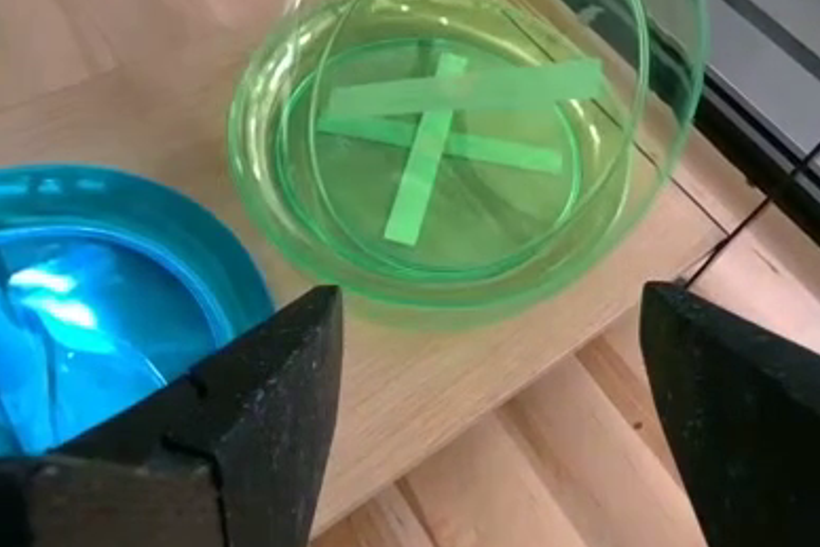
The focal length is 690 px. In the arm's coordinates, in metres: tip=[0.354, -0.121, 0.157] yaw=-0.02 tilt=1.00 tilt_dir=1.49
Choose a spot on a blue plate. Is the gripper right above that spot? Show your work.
Blue plate: pixel (17, 298)
Going straight down, the gripper lands at: (418, 526)
Gap right in the picture ≈ -0.137 m
Gap up in the picture ≈ 0.055 m
Picture right, in the arm's axes = (cos(yaw), sin(yaw)) = (cos(-0.02), sin(-0.02)) = (1.000, -0.020)
Picture up, in the arm's axes = (-sin(yaw), cos(yaw)) = (0.020, 1.000)
Move = gap right × picture right + gap up × picture up = -0.137 × (1.000, -0.020) + 0.055 × (0.020, 1.000) = (-0.136, 0.058) m
Goal = tip + move = (0.354, -0.121) + (-0.136, 0.058) = (0.218, -0.063) m
Length of the move = √((-0.136)² + 0.058²) = 0.148 m
Lined up (within 0.02 m)? 0.148 ≥ 0.02, so no
